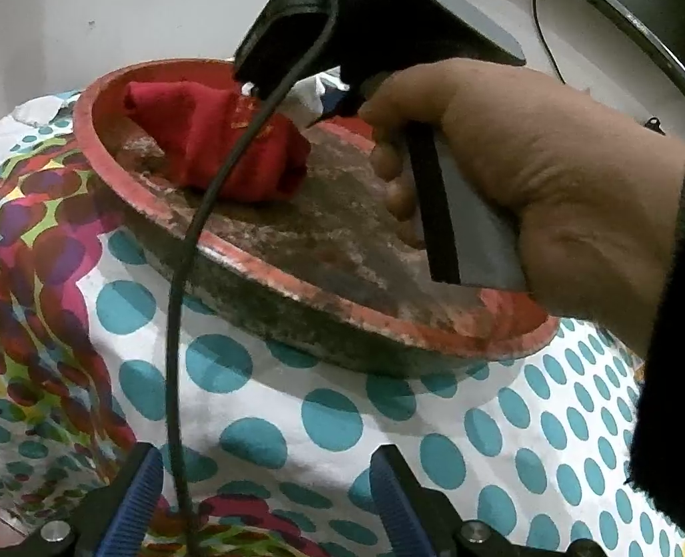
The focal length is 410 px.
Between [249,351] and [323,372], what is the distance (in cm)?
3.0

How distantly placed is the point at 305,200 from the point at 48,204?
0.149 meters

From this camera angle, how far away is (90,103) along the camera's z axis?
0.169 m

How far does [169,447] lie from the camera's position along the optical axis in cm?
13.2

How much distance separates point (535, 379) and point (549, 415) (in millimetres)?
25

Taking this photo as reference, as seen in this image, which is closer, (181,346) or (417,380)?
(181,346)

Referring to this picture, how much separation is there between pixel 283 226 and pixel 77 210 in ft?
0.356

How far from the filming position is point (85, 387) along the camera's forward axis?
0.568ft

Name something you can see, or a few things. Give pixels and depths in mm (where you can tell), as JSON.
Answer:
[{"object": "worn red round tray", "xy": [152, 212], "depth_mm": 123}, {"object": "black cable", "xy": [175, 312]}, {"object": "dotted cloth", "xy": [325, 419], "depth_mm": 142}]

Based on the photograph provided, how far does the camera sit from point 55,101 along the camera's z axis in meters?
0.476

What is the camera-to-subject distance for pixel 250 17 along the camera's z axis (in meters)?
0.498

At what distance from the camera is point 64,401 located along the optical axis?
0.192 m

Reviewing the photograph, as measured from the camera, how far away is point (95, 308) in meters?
0.136

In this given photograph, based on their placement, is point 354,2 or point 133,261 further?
point 133,261

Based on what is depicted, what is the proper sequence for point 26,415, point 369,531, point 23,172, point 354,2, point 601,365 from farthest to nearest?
1. point 601,365
2. point 26,415
3. point 23,172
4. point 369,531
5. point 354,2

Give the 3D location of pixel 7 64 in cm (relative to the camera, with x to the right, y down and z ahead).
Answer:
(-63.3, -47.9, 54.2)

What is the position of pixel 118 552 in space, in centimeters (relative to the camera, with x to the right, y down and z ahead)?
(-4.4, 5.6, 6.1)

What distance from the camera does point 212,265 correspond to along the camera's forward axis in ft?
0.432
